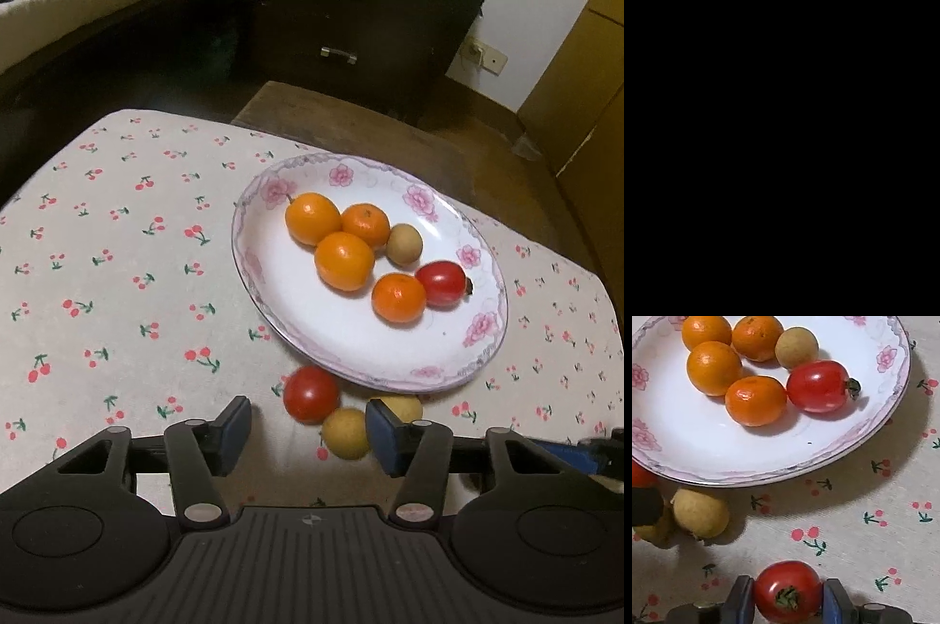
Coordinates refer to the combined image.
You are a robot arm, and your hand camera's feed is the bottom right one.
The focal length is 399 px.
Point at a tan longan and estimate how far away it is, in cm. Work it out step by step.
Pixel: (796, 347)
Opposite edges: (774, 355), (816, 338)
Size in pixels = √((816 − 774)² + (355 − 338)²) = 45 px
True size ≈ 2.8 cm
Distance from the camera = focal length × true size / size in pixels = 399 × 2.8 / 45 = 24.8 cm
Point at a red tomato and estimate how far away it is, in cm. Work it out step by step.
Pixel: (817, 386)
Opposite edges: (786, 387), (848, 387)
Size in pixels = 848 − 786 = 62 px
True size ≈ 3.5 cm
Distance from the camera = focal length × true size / size in pixels = 399 × 3.5 / 62 = 22.5 cm
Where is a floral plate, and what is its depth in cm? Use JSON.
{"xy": [654, 422], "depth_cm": 23.6}
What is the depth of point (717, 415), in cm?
24.0
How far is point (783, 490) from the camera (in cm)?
21.7
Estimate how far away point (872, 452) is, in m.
0.22
